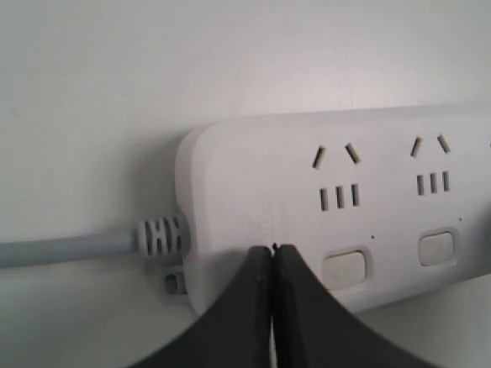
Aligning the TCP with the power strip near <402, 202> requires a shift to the right.
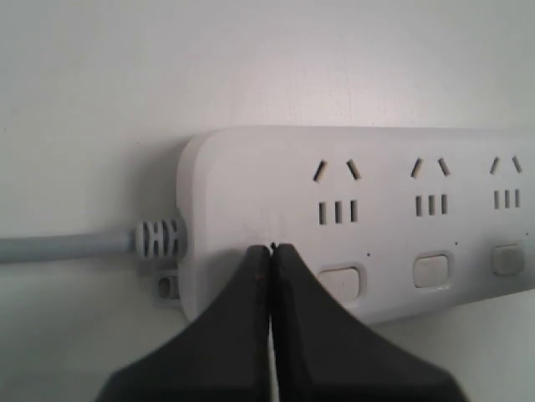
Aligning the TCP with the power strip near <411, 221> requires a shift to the right.
